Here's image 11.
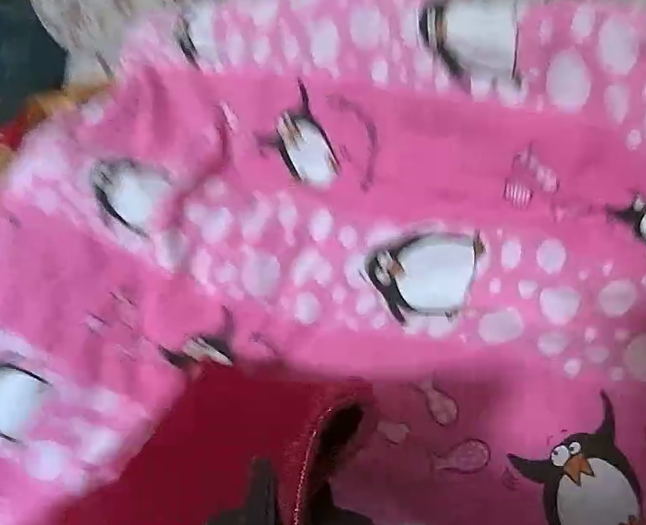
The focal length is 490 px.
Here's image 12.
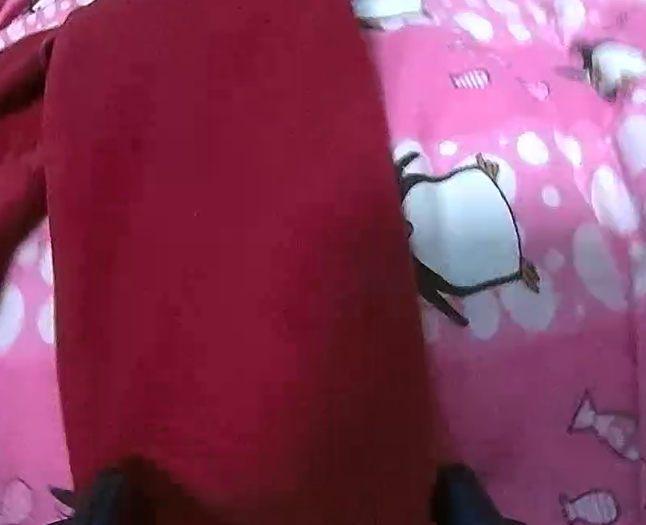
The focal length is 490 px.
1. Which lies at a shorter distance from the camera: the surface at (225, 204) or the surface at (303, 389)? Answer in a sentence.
Between the surface at (225, 204) and the surface at (303, 389), the lens is nearest to the surface at (303, 389).
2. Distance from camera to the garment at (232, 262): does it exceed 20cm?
No
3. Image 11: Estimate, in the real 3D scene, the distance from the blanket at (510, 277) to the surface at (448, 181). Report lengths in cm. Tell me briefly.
The blanket at (510, 277) and the surface at (448, 181) are 5.7cm apart.
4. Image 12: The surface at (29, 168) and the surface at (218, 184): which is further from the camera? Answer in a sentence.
Checking the surface at (29, 168) against the surface at (218, 184), the farther from the camera turns out to be the surface at (29, 168).
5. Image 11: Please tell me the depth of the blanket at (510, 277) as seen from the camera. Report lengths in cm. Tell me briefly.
The depth of the blanket at (510, 277) is 20.1cm.
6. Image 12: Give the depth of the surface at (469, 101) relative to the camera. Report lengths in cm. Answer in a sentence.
The estimated depth of the surface at (469, 101) from the camera is 15.8cm.
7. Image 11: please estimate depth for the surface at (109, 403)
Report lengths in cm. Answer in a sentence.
Along the camera's viewing axis, the surface at (109, 403) is 23.7cm out.
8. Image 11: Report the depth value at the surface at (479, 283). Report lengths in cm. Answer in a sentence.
The range from the camera to the surface at (479, 283) is 20.6cm.
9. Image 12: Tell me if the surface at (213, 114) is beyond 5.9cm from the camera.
Yes
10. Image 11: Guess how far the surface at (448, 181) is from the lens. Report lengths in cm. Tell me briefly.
The camera is separated from the surface at (448, 181) by 23.0cm.
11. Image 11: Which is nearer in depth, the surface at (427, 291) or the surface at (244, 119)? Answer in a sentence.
Between the surface at (427, 291) and the surface at (244, 119), the one closer to the camera is the surface at (427, 291).
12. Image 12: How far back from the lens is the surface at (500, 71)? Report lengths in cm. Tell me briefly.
The surface at (500, 71) sits 16.7cm from the camera.
